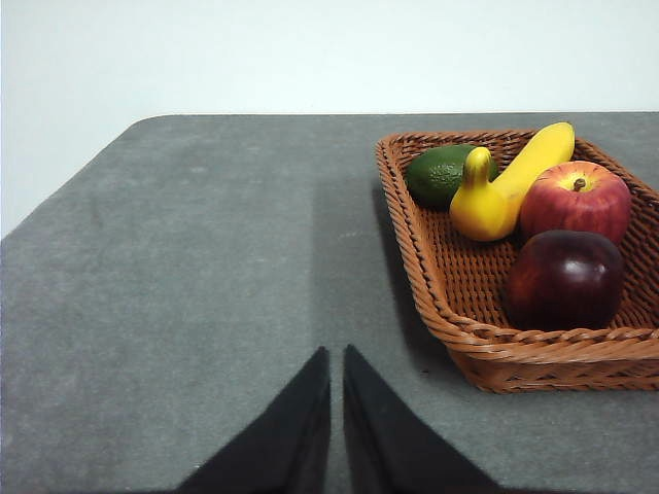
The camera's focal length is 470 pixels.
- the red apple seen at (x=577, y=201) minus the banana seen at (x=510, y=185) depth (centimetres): -5
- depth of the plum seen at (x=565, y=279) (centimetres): 26
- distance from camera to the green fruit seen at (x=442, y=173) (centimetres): 40
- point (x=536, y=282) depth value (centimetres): 27
